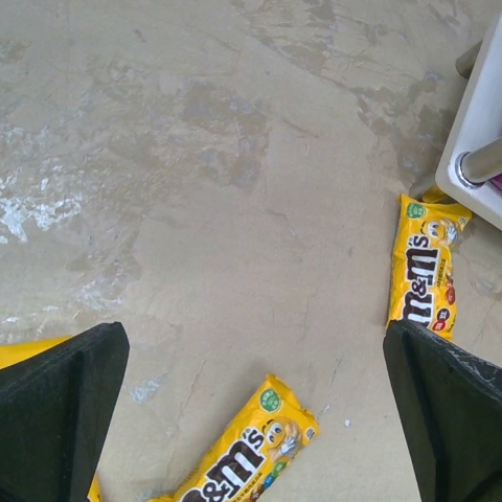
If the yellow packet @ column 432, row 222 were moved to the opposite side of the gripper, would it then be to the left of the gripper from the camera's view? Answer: Yes.
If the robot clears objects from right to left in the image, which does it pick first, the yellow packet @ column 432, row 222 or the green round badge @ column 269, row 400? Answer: The yellow packet.
